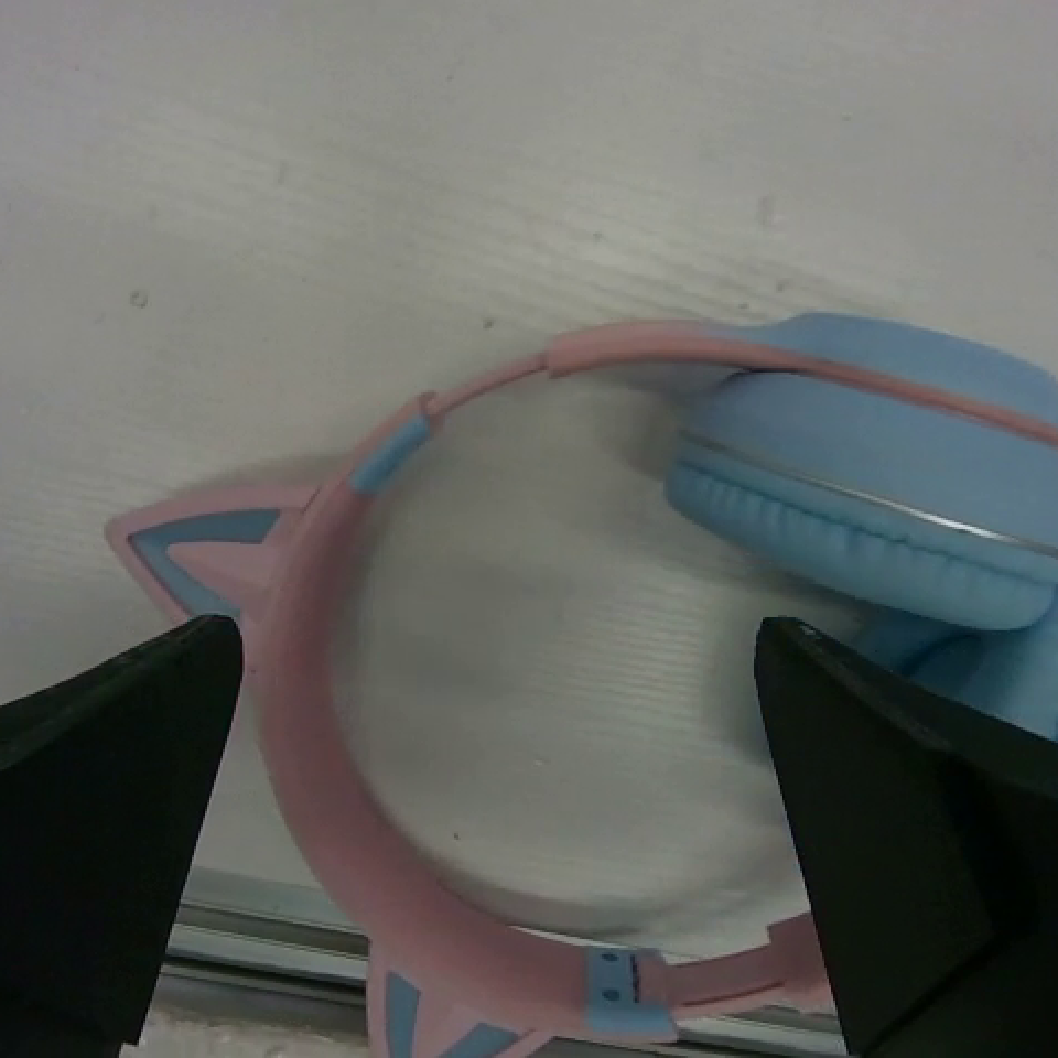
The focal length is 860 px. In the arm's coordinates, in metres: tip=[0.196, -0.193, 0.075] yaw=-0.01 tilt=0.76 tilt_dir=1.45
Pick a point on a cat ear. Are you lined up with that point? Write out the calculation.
Cat ear: pixel (417, 1023)
Spot straight below the gripper: (475, 562)
Gap right in the image ~ -0.018 m
Gap up in the image ~ -0.124 m
Image right, in the arm's axes = (cos(yaw), sin(yaw)) = (cos(-0.01), sin(-0.01)) = (1.000, -0.010)
Image up, in the arm's axes = (-sin(yaw), cos(yaw)) = (0.010, 1.000)
Move = gap right * image right + gap up * image up = -0.018 * (1.000, -0.010) + (-0.124) * (0.010, 1.000) = (-0.019, -0.124) m
Goal = tip + move = (0.196, -0.193) + (-0.019, -0.124) = (0.177, -0.317) m
Length of the move = sqrt((-0.019)**2 + (-0.124)**2) = 0.125 m
Lined up (within 0.02 m)? 0.125 >= 0.02, so no
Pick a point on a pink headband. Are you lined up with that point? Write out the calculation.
Pink headband: pixel (481, 970)
Spot straight below the gripper: (475, 562)
Gap right in the image ~ -0.001 m
Gap up in the image ~ -0.106 m
Image right, in the arm's axes = (cos(yaw), sin(yaw)) = (cos(-0.01), sin(-0.01)) = (1.000, -0.010)
Image up, in the arm's axes = (-sin(yaw), cos(yaw)) = (0.010, 1.000)
Move = gap right * image right + gap up * image up = -0.001 * (1.000, -0.010) + (-0.106) * (0.010, 1.000) = (-0.002, -0.106) m
Goal = tip + move = (0.196, -0.193) + (-0.002, -0.106) = (0.194, -0.299) m
Length of the move = sqrt((-0.002)**2 + (-0.106)**2) = 0.106 m
Lined up (within 0.02 m)? 0.106 >= 0.02, so no
